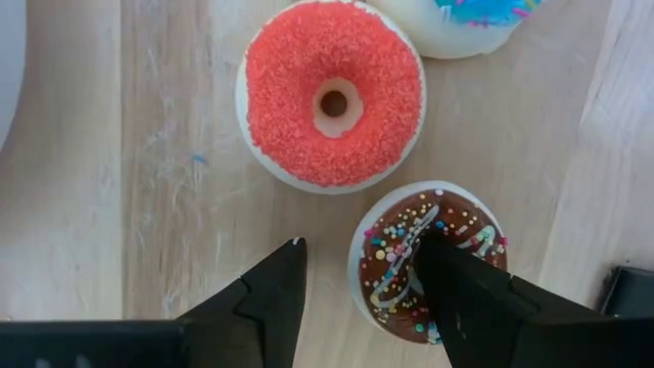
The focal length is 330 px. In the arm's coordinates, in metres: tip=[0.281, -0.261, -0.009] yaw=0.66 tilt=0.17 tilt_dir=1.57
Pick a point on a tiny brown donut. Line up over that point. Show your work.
Tiny brown donut: pixel (392, 264)
Going straight down, the gripper lands at: (360, 244)
Offset right in the image ≈ 0.005 m
Offset up in the image ≈ 0.003 m
Image right, in the arm's axes = (cos(yaw), sin(yaw)) = (cos(0.66), sin(0.66)) = (0.790, 0.613)
Image up, in the arm's axes = (-sin(yaw), cos(yaw)) = (-0.613, 0.790)
Move = offset right · image right + offset up · image up = 0.005 · (0.790, 0.613) + 0.003 · (-0.613, 0.790) = (0.002, 0.005) m
New position = tip + move = (0.281, -0.261) + (0.002, 0.005) = (0.283, -0.256) m
Distance to move = √(0.002² + 0.005²) = 0.005 m
Lined up already (within 0.02 m)? 0.005 < 0.02, so yes
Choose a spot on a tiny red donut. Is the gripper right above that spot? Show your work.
Tiny red donut: pixel (332, 94)
Going straight down, the gripper lands at: (360, 244)
Offset right in the image ≈ -0.012 m
Offset up in the image ≈ 0.047 m
Image right, in the arm's axes = (cos(yaw), sin(yaw)) = (cos(0.66), sin(0.66)) = (0.790, 0.613)
Image up, in the arm's axes = (-sin(yaw), cos(yaw)) = (-0.613, 0.790)
Move = offset right · image right + offset up · image up = -0.012 · (0.790, 0.613) + 0.047 · (-0.613, 0.790) = (-0.038, 0.030) m
New position = tip + move = (0.281, -0.261) + (-0.038, 0.030) = (0.243, -0.231) m
Distance to move = √((-0.038)² + 0.030²) = 0.048 m
Lined up (within 0.02 m)? 0.048 ≥ 0.02, so no
